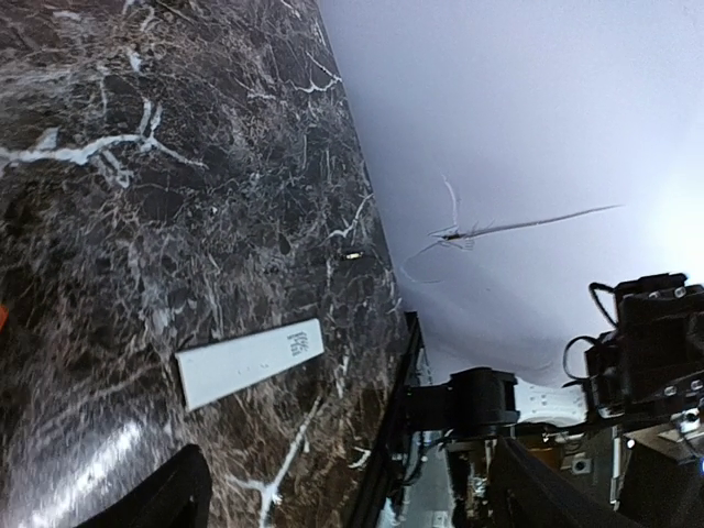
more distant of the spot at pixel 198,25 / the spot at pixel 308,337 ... the spot at pixel 308,337
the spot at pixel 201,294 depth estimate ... 7.6 inches
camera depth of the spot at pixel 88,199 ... 5.2 inches
